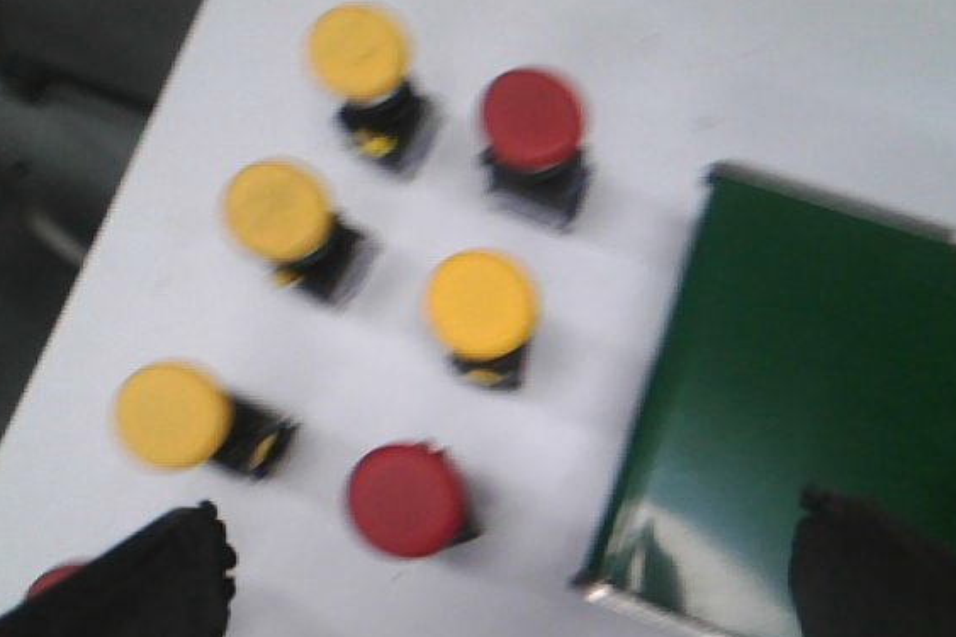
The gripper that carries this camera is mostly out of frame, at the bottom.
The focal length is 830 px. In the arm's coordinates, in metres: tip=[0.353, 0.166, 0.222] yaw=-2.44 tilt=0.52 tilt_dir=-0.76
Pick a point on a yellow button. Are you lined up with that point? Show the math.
Yellow button: pixel (174, 415)
Where the gripper would land: (523, 541)
Gap right in the picture ~ -0.114 m
Gap up in the picture ~ 0.040 m
Picture right, in the arm's axes = (cos(yaw), sin(yaw)) = (cos(-2.44), sin(-2.44)) = (-0.764, -0.645)
Picture up, in the arm's axes = (-sin(yaw), cos(yaw)) = (0.645, -0.764)
Move = gap right * picture right + gap up * picture up = -0.114 * (-0.764, -0.645) + 0.040 * (0.645, -0.764) = (0.113, 0.043) m
New position = tip + move = (0.353, 0.166) + (0.113, 0.043) = (0.466, 0.209) m
Length of the move = sqrt(0.113**2 + 0.043**2) = 0.121 m
Lined up (within 0.02 m)? 0.121 >= 0.02, so no
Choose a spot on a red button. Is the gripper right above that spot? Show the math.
Red button: pixel (532, 112)
Where the gripper would land: (523, 541)
Gap right in the picture ~ -0.001 m
Gap up in the picture ~ 0.146 m
Picture right, in the arm's axes = (cos(yaw), sin(yaw)) = (cos(-2.44), sin(-2.44)) = (-0.764, -0.645)
Picture up, in the arm's axes = (-sin(yaw), cos(yaw)) = (0.645, -0.764)
Move = gap right * picture right + gap up * picture up = -0.001 * (-0.764, -0.645) + 0.146 * (0.645, -0.764) = (0.095, -0.111) m
New position = tip + move = (0.353, 0.166) + (0.095, -0.111) = (0.448, 0.055) m
Length of the move = sqrt(0.095**2 + (-0.111)**2) = 0.146 m
Lined up (within 0.02 m)? 0.146 >= 0.02, so no
